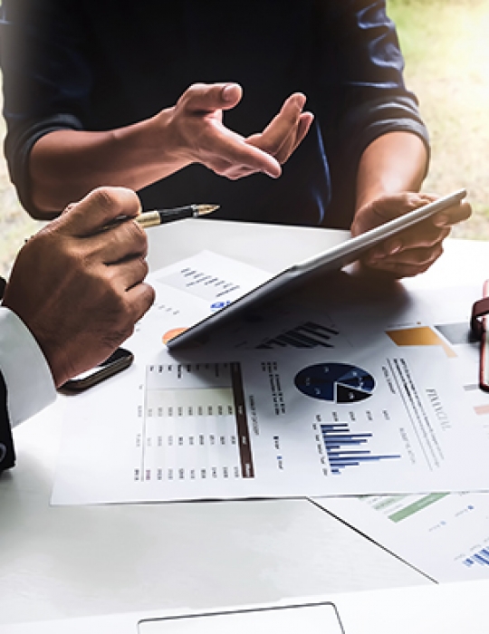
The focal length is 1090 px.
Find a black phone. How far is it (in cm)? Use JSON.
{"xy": [100, 371], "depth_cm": 74.2}
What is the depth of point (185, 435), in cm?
68.7
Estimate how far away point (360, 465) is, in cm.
65.7
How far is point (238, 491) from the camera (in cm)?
63.9
